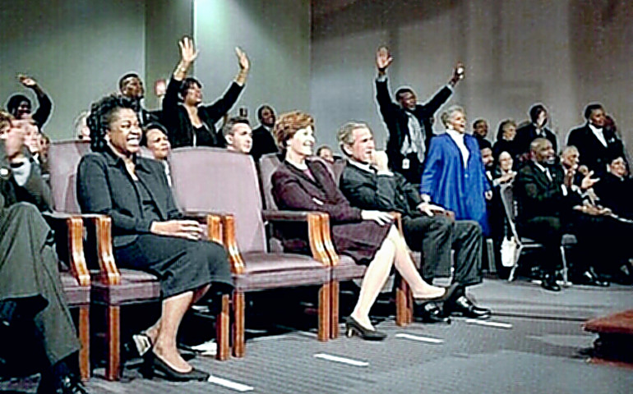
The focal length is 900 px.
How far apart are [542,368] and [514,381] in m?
0.27

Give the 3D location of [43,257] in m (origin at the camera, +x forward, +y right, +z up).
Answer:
(2.92, -0.88, -0.20)

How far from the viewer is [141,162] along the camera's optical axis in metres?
3.65

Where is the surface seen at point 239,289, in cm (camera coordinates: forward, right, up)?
(369, -32, -38)

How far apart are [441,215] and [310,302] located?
34.8 inches

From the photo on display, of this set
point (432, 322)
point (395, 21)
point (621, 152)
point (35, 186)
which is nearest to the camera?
point (35, 186)

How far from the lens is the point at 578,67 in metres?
8.36

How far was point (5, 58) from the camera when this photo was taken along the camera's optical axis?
26.5 feet

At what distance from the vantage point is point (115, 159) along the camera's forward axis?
352cm

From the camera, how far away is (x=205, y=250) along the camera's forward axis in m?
3.42

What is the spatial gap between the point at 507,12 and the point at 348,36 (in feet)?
6.27

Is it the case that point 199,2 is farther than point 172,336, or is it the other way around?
point 199,2

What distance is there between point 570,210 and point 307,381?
397cm

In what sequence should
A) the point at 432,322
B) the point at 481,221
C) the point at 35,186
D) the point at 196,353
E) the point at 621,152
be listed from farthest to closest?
the point at 621,152, the point at 481,221, the point at 432,322, the point at 196,353, the point at 35,186

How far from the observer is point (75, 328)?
306 cm

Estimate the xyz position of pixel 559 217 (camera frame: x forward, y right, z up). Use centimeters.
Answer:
(652, 176, -15)

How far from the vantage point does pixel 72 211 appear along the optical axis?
3.65 m

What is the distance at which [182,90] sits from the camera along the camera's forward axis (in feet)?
18.0

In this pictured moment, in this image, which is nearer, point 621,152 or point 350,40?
point 621,152

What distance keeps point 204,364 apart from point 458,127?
2.77 meters

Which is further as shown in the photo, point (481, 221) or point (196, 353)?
point (481, 221)

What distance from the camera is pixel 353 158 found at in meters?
4.68

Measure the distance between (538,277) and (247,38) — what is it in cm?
388
